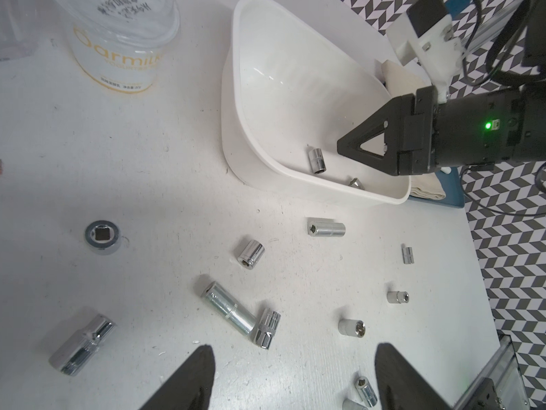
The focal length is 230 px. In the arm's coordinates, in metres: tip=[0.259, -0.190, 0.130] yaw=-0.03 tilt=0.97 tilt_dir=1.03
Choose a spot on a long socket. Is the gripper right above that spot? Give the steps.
Long socket: pixel (229, 310)
Going straight down, the gripper lands at: (195, 324)
Offset right in the picture ≈ 0.021 m
Offset up in the picture ≈ 0.011 m
Picture right, in the arm's axes = (cos(yaw), sin(yaw)) = (cos(-0.03), sin(-0.03)) = (1.000, -0.030)
Picture up, in the arm's axes = (-sin(yaw), cos(yaw)) = (0.030, 1.000)
Move = offset right · picture right + offset up · picture up = 0.021 · (1.000, -0.030) + 0.011 · (0.030, 1.000) = (0.021, 0.010) m
Target = tip + move = (0.259, -0.190) + (0.021, 0.010) = (0.280, -0.180) m
Length of the move = √(0.021² + 0.010²) = 0.023 m
Lined up (within 0.02 m)? 0.023 ≥ 0.02, so no
